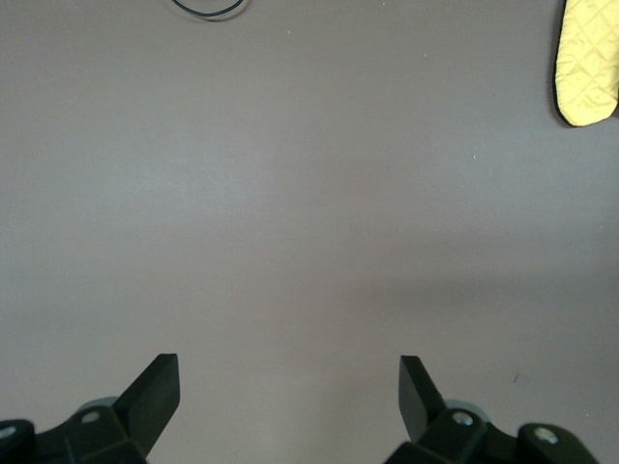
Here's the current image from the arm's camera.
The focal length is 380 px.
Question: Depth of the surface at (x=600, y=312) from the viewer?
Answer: I'd estimate 62.2 cm.

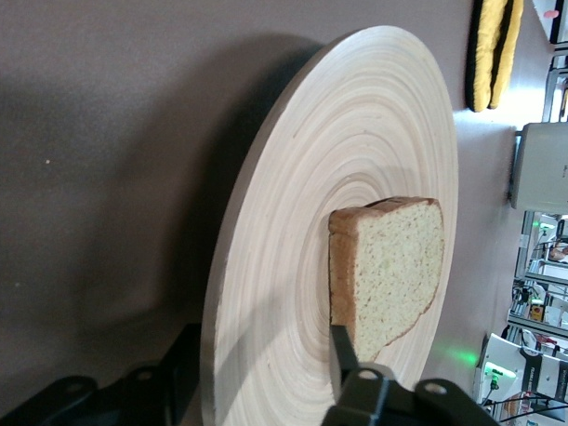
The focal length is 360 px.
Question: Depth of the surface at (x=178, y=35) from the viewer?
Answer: I'd estimate 14.5 cm.

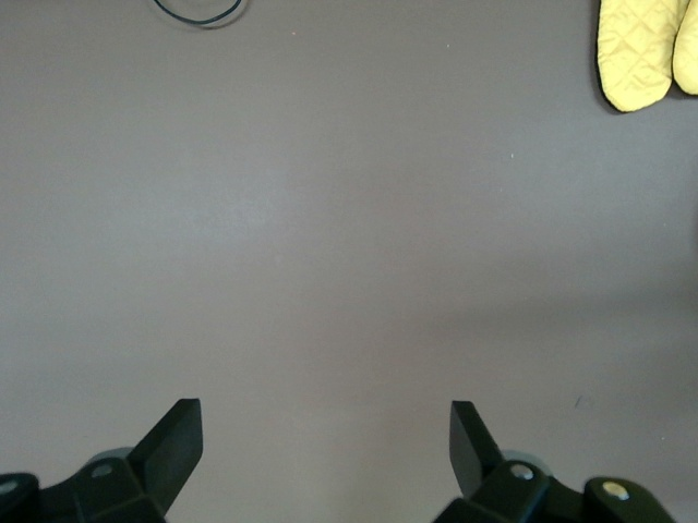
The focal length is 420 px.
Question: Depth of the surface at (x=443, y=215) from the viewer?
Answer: I'd estimate 61.3 cm.

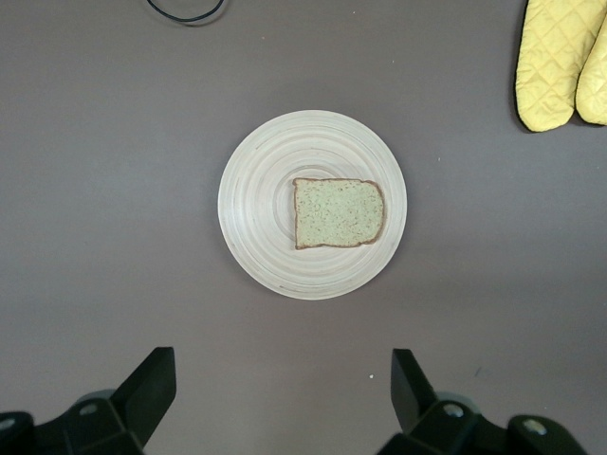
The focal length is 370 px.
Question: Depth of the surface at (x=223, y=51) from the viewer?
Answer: I'd estimate 61.0 cm.

